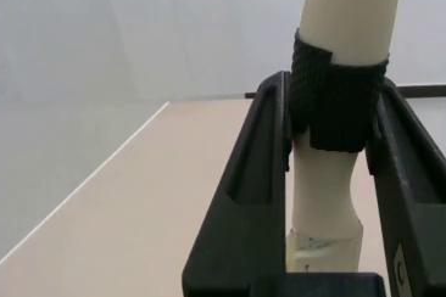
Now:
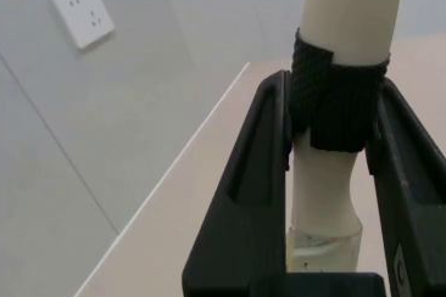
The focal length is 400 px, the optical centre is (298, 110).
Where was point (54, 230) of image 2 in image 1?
out of view
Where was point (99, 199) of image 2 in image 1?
out of view
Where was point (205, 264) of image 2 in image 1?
on the gripper
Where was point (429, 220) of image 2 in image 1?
on the gripper
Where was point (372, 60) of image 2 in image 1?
on the gripper
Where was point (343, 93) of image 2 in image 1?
on the gripper
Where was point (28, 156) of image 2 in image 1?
out of view
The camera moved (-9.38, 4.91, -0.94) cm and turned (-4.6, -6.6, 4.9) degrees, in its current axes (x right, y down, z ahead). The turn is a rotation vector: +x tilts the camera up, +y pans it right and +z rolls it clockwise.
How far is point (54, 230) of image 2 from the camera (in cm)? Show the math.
In image 1: out of view, so can't triangulate
Depth by eye ≈ 53.4 cm
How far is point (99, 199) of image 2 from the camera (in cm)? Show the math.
In image 1: out of view, so can't triangulate
Depth by eye ≈ 61.5 cm
